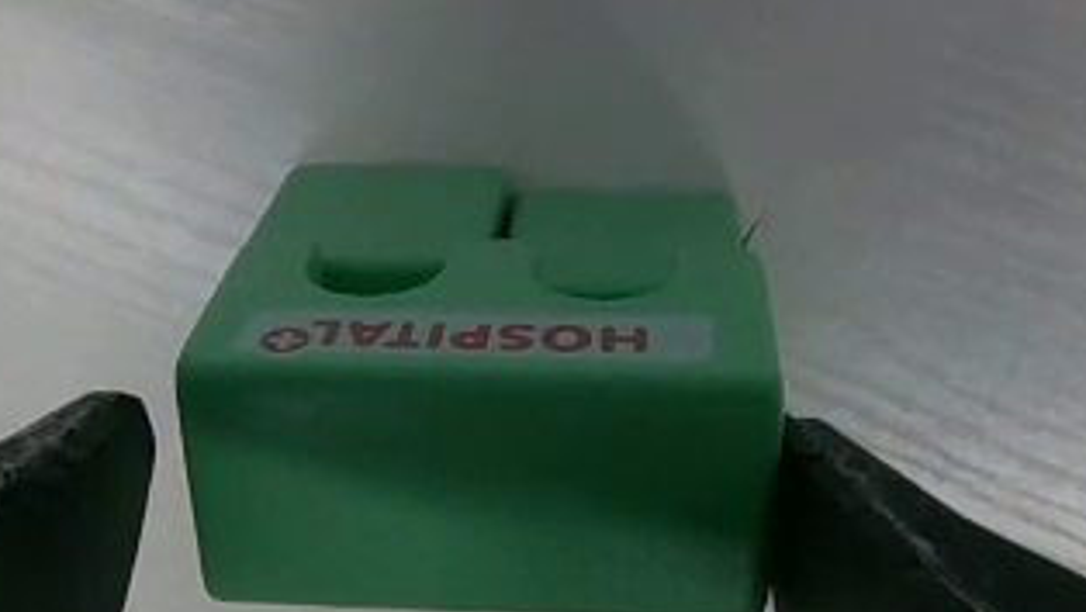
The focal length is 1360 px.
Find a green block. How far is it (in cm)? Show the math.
Pixel: (468, 392)
Endpoints: (177, 380), (779, 398)
Size in the image = sqrt((779 - 177)**2 + (398 - 380)**2) = 602 px
True size ~ 5.7 cm
Depth = focal length * true size / size in the image = 1360 * 5.7 / 602 = 12.9 cm
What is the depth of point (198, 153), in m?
0.19
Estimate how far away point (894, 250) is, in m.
0.18
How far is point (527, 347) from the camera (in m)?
0.13
